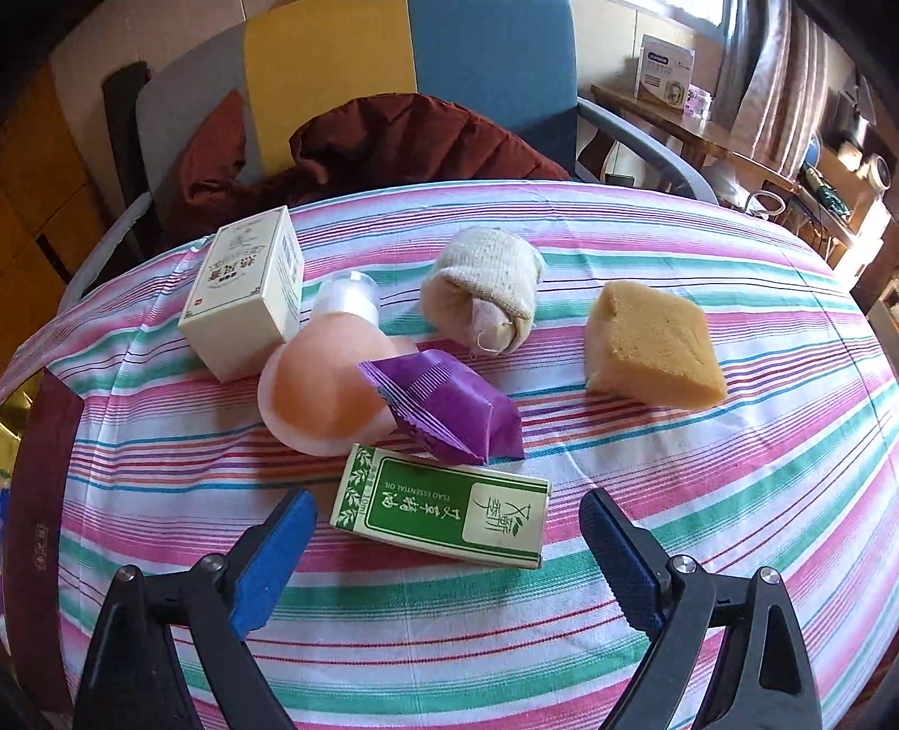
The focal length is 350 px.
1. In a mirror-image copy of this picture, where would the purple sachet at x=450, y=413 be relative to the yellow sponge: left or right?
Right
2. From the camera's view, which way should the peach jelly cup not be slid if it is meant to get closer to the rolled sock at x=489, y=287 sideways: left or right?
Left
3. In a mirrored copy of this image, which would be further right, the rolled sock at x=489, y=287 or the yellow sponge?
The rolled sock
